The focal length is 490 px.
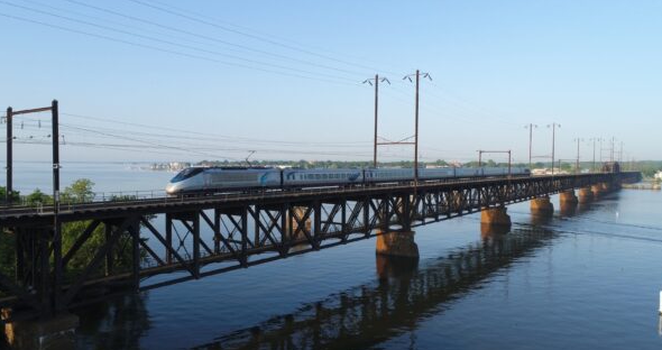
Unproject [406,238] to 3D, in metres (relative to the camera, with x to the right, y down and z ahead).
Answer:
(10.67, 8.93, 68.38)

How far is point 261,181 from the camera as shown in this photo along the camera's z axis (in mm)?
53974

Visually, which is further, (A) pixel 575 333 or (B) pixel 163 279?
(B) pixel 163 279

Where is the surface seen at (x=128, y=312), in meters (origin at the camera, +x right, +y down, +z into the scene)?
(-18.70, 12.70, 45.01)

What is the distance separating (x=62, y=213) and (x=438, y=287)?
40766mm

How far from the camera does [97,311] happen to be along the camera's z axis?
45182 millimetres

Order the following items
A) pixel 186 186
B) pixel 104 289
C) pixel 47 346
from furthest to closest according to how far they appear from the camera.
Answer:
pixel 186 186 → pixel 104 289 → pixel 47 346

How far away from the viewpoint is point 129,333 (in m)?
39.2

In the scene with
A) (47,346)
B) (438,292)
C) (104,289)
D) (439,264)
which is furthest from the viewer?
(439,264)

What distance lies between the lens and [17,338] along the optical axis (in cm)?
2883

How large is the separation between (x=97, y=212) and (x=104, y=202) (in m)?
3.24

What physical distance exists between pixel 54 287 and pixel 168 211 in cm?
866

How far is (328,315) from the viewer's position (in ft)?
147

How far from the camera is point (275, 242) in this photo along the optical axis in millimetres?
42923

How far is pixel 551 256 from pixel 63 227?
67.0 m

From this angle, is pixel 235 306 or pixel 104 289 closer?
pixel 104 289

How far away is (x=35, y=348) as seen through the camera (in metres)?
28.5

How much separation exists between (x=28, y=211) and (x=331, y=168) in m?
41.1

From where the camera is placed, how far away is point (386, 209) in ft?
200

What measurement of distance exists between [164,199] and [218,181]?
12.0 meters

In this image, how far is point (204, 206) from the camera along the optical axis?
37575mm

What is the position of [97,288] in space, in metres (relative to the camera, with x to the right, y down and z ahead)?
(-15.96, 7.77, 33.25)

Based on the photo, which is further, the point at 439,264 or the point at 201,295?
the point at 439,264
